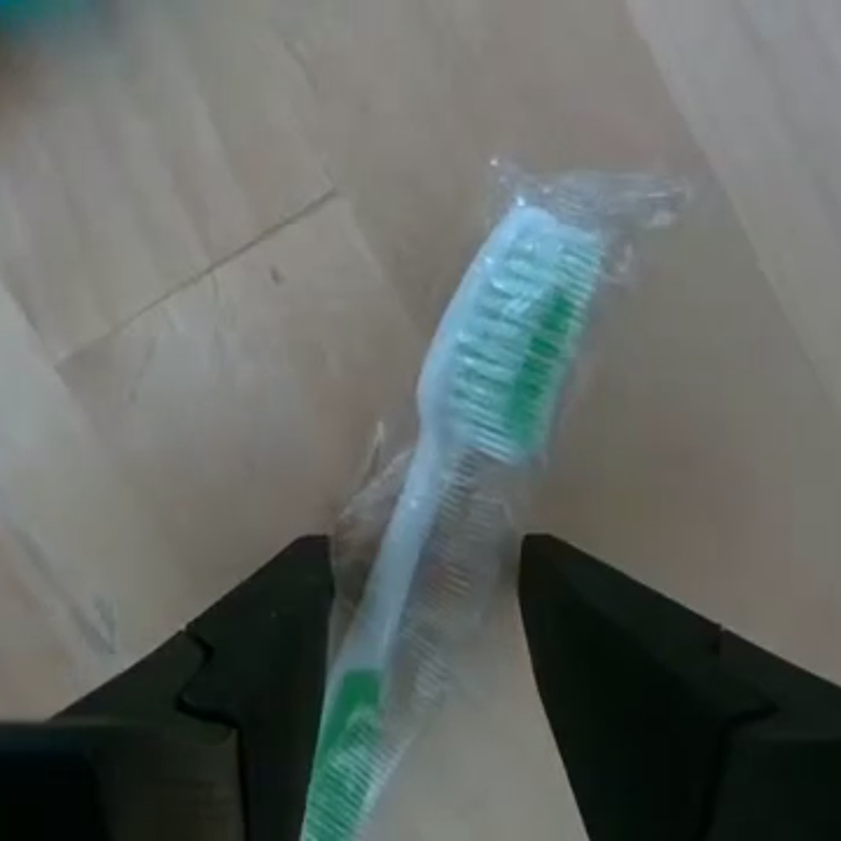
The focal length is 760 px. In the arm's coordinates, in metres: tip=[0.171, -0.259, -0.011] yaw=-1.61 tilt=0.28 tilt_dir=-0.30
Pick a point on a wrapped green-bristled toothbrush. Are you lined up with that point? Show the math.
Wrapped green-bristled toothbrush: pixel (496, 400)
Where the gripper would land: (419, 559)
Error right in the picture ≈ 0.009 m
Error up in the picture ≈ 0.023 m
Picture right, in the arm's axes = (cos(yaw), sin(yaw)) = (cos(-1.61), sin(-1.61)) = (-0.039, -0.999)
Picture up, in the arm's axes = (-sin(yaw), cos(yaw)) = (0.999, -0.039)
Move = error right · picture right + error up · picture up = 0.009 · (-0.039, -0.999) + 0.023 · (0.999, -0.039) = (0.023, -0.010) m
Goal = tip + move = (0.171, -0.259) + (0.023, -0.010) = (0.194, -0.269) m
Length of the move = √(0.023² + (-0.010)²) = 0.025 m
Lined up (within 0.02 m)? 0.025 ≥ 0.02, so no
